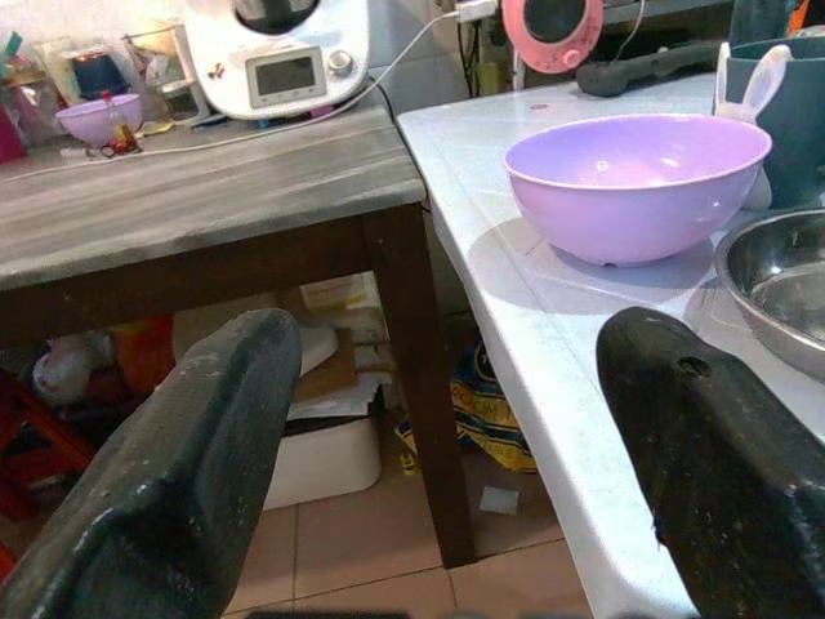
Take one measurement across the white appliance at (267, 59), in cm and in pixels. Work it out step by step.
Physical size ≈ 27.0 cm
Endpoints: (192, 59), (368, 59)
Size in pixels = 368 - 192 = 176 px
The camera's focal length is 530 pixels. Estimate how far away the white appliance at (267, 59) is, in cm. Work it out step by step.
Depth = focal length * physical size / size in pixels = 530 * 27.0 / 176 = 81.3 cm
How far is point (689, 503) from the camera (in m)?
0.072
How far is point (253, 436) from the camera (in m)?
0.076
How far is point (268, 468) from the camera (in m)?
0.086
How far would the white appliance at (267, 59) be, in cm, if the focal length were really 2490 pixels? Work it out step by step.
Depth = focal length * physical size / size in pixels = 2490 * 27.0 / 176 = 382.0 cm
